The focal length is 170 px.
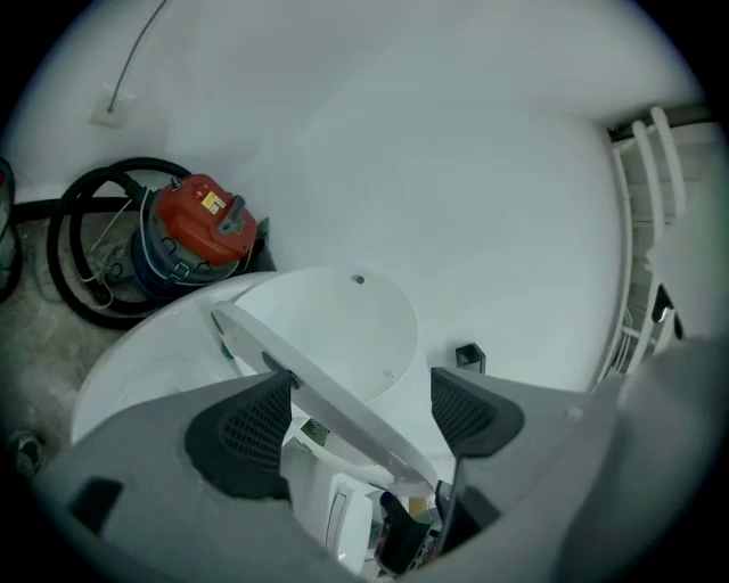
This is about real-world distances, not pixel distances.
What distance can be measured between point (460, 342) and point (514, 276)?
38.6 cm

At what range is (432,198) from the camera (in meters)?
0.580

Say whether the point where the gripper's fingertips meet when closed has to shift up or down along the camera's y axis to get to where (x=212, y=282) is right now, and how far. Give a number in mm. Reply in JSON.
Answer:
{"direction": "up", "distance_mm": 68}

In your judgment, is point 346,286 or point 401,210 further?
point 401,210

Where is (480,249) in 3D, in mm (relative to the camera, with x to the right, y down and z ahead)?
(467, -153, 610)

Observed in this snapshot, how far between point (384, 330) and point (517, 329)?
0.790m

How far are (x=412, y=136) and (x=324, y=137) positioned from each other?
34.5 centimetres

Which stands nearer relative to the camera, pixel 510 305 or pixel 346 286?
pixel 346 286

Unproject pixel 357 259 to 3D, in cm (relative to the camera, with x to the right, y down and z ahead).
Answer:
(-2.8, -11.2, 65.9)

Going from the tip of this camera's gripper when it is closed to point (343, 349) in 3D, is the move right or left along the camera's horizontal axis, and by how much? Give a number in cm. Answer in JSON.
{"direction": "left", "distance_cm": 5.5}

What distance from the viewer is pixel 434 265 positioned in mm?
643

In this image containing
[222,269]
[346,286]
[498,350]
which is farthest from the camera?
[498,350]

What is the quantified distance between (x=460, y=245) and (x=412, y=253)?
7.73 inches

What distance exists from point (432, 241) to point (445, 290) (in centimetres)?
20.7

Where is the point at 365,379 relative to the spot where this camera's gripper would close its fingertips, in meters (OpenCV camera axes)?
(-0.006, 0.174, 0.286)

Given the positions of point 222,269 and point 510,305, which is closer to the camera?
point 222,269

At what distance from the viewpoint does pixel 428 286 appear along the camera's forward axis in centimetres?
66.4

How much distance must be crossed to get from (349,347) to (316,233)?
1.528 ft

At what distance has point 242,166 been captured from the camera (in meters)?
0.547

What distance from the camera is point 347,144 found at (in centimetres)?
54.7

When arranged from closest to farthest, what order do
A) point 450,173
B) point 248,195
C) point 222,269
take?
point 222,269, point 450,173, point 248,195

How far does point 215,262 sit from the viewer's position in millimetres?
387

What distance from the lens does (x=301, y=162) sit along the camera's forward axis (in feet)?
1.889

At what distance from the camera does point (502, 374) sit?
75.0cm

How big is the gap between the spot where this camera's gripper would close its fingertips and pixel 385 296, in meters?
0.252

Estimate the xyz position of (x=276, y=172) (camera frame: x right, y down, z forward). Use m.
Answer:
(-0.365, -0.479, 0.590)

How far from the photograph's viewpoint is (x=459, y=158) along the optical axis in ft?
1.726
